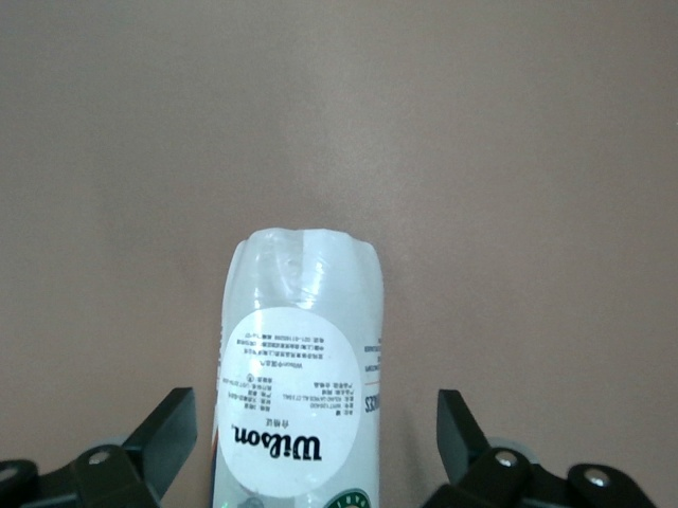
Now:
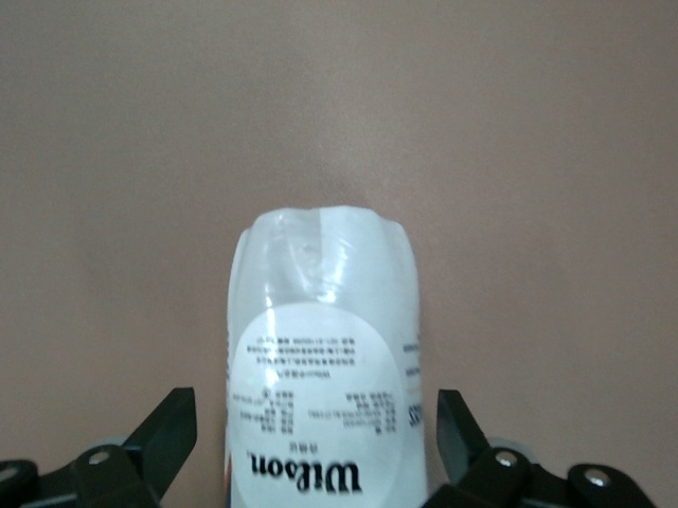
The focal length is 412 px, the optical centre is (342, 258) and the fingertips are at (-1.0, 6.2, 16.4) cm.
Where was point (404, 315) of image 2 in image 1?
[367, 322]
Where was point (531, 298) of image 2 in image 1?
[484, 313]
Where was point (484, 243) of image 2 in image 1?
[447, 263]
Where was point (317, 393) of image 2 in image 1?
[291, 380]
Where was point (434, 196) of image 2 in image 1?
[408, 219]
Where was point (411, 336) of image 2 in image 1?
[372, 339]
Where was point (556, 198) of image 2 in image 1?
[513, 229]
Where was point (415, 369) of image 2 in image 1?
[374, 366]
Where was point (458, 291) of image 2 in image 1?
[421, 303]
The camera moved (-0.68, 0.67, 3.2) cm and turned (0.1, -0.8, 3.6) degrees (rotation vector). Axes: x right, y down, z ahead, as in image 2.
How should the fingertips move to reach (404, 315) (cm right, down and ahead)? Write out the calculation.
Same point in image 1: (367, 322)
Lens distortion: small
Corrected for the turn = (367, 322) rotated by (-0.1, 0.8, -3.6) degrees = (377, 321)
Parallax in x = 377 − 404 = -27 px
Pixels from centre = 377 − 342 = 35 px
Depth = (focal length × move right − pixels from centre × move ahead) ÷ parallax = (412 × (-0.68) − 35 × 3.2) ÷ (-27) = (-280.16 − 112) ÷ (-27) = -392.16 ÷ (-27) = 14.5 cm
Right of the camera = (x − centre x) × depth ÷ focal length = (404 − 342) × 14.5 ÷ 412 = 2.2 cm
Down from the camera = (y − centre y) × depth ÷ focal length = (315 − 258) × 14.5 ÷ 412 = 2.0 cm
From the fingertips = (right, down, depth) − fingertips = (2.2, 2.0, 14.5) − (-1.0, 6.2, 16.4) = (3.2, -4.2, -1.9) cm
Would closing now pinch that exact spot? no
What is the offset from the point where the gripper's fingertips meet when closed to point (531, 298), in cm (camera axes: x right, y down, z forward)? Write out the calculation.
Same point in image 1: (484, 313)
Lens distortion: small
Corrected for the turn = (484, 313) rotated by (-0.1, 0.8, -3.6) degrees = (494, 305)
Parallax in x = 494 − 531 = -37 px
Pixels from centre = 494 − 342 = 152 px
Depth = (focal length × move right − pixels from centre × move ahead) ÷ parallax = (412 × (-0.68) − 152 × 3.2) ÷ (-37) = (-280.16 − 486.4) ÷ (-37) = -766.56 ÷ (-37) = 20.7 cm
Right of the camera = (x − centre x) × depth ÷ focal length = (531 − 342) × 20.7 ÷ 412 = 9.5 cm
Down from the camera = (y − centre y) × depth ÷ focal length = (298 − 258) × 20.7 ÷ 412 = 2.0 cm
From the fingertips = (right, down, depth) − fingertips = (9.5, 2.0, 20.7) − (-1.0, 6.2, 16.4) = (10.5, -4.2, 4.3) cm
Would closing now pinch that exact spot? no
